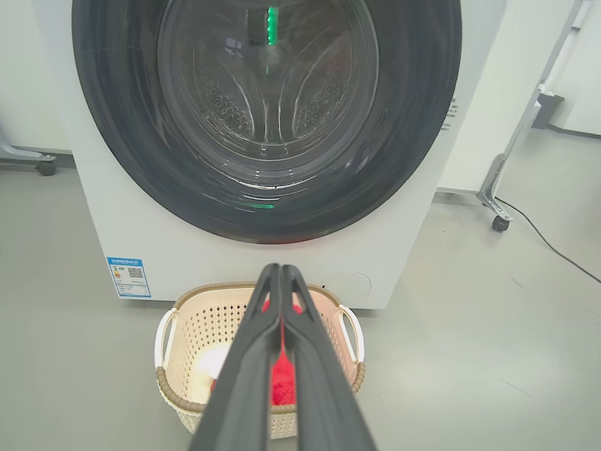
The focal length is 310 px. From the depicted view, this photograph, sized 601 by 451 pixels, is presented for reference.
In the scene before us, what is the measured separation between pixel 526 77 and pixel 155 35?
3.608 feet

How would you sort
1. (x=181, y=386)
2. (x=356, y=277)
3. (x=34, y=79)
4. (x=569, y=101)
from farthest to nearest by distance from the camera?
(x=569, y=101) → (x=34, y=79) → (x=356, y=277) → (x=181, y=386)

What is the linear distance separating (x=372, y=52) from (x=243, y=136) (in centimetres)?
21.7

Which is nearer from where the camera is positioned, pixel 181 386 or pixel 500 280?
pixel 181 386

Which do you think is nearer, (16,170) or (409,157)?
(409,157)

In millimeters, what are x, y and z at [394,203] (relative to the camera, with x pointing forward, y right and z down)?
(520, 153, -36)

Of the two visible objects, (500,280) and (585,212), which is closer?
(500,280)

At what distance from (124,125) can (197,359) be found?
0.39 meters

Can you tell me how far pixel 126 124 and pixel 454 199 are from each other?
47.12 inches

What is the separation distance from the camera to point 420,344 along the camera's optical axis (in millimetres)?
671

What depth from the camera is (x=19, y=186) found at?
81.4cm

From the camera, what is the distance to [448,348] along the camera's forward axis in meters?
0.68

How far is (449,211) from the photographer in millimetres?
1209

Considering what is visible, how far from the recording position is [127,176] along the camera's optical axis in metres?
0.47

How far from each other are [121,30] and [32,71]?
2.544 feet

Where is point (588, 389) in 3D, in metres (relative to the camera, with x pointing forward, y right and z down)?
(0.636, 0.597, 0.340)

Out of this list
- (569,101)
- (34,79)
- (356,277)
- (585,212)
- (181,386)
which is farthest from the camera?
(569,101)

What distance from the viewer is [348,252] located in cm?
56.9

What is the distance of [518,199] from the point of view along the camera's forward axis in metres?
1.39

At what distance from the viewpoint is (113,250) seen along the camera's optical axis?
1.802 feet

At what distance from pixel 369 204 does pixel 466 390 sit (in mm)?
430

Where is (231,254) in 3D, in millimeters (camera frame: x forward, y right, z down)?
(557, -127, 53)

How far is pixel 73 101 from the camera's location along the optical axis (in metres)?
0.42
